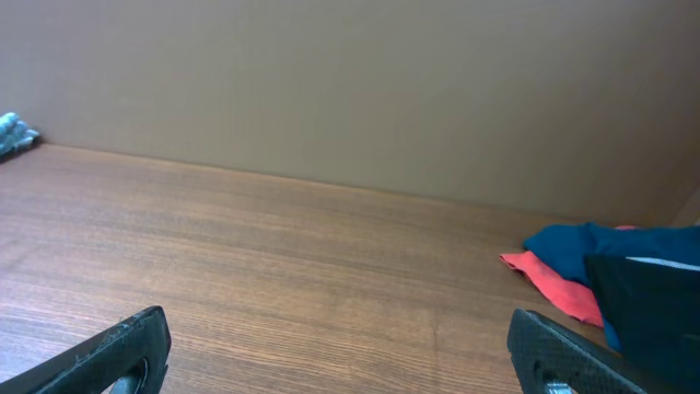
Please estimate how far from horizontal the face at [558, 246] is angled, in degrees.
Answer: roughly 42 deg
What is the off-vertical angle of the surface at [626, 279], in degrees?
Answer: roughly 79 deg
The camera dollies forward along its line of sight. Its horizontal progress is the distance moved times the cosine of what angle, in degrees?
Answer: roughly 26 deg
